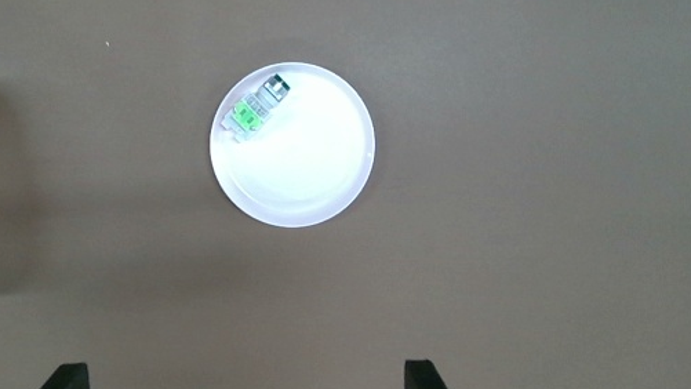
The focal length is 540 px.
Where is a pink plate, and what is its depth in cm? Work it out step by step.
Location: (315, 177)
Edges: (293, 62), (293, 228)
Size in pixels = 228 − 62 = 166 px
True size ≈ 18.6 cm
Depth = focal length × true size ÷ size in pixels = 540 × 18.6 ÷ 166 = 60.5 cm
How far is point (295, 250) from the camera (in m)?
0.628
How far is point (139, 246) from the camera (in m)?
0.632
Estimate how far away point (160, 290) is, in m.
0.637
